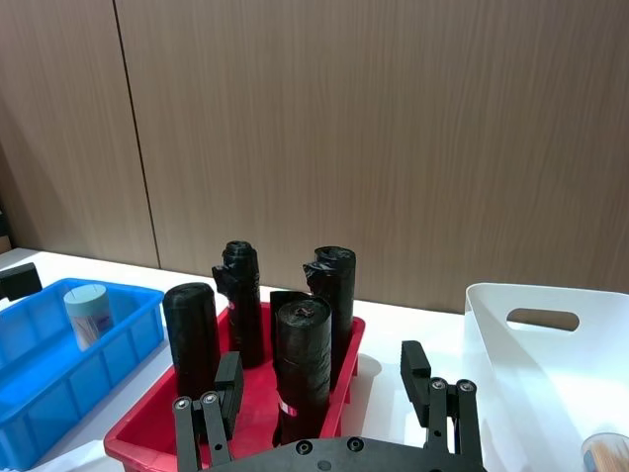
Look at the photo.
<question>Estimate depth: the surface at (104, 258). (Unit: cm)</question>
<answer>81.3 cm.</answer>
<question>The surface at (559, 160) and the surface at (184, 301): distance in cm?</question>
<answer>47.6 cm.</answer>
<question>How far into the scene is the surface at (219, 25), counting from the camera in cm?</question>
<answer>57.1 cm.</answer>
